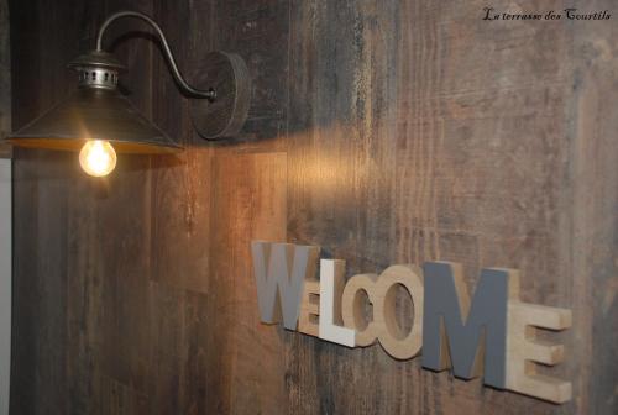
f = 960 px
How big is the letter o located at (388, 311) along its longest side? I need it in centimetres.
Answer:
11.0
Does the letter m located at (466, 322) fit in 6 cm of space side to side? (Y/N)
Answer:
N
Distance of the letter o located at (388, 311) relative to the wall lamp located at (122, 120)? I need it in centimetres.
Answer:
41.3
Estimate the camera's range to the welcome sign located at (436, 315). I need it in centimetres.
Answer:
108.8
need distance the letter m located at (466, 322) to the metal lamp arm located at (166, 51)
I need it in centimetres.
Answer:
60.2
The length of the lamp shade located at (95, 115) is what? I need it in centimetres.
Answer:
21.2
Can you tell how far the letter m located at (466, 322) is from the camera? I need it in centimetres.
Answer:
106.4
